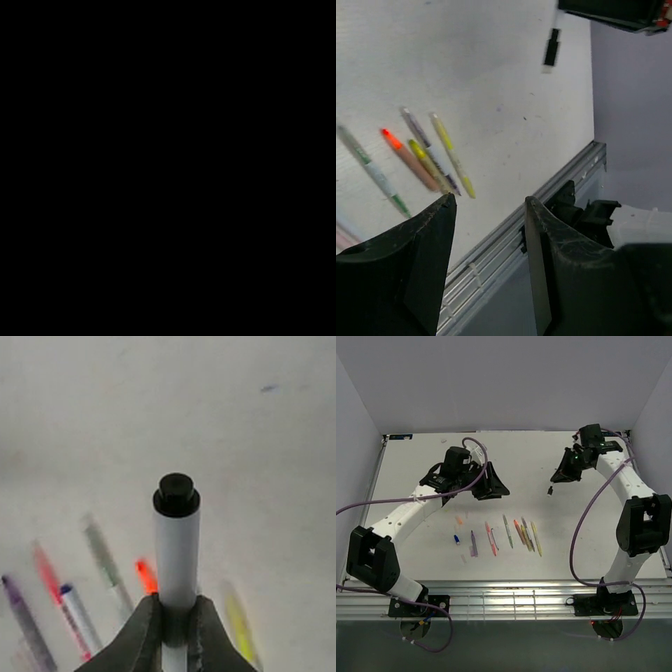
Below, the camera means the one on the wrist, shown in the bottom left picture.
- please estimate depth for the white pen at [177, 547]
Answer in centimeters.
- 11.9 cm
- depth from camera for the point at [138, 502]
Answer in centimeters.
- 34.6 cm
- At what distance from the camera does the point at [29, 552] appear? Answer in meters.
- 0.443 m
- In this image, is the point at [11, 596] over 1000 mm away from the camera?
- no
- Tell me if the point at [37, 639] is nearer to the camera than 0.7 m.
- yes
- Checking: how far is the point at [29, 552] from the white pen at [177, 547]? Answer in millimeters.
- 345 mm
